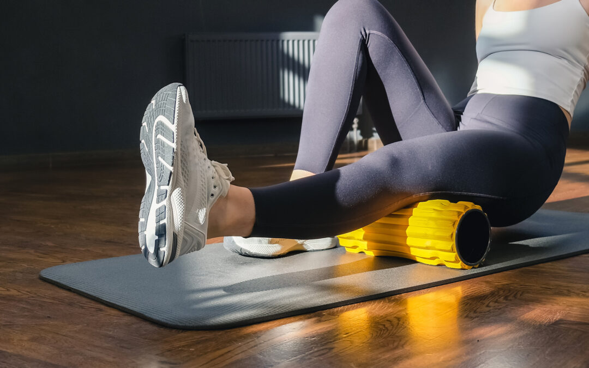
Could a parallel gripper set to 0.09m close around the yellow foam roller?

no

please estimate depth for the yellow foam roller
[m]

The yellow foam roller sits 1.93m from the camera.

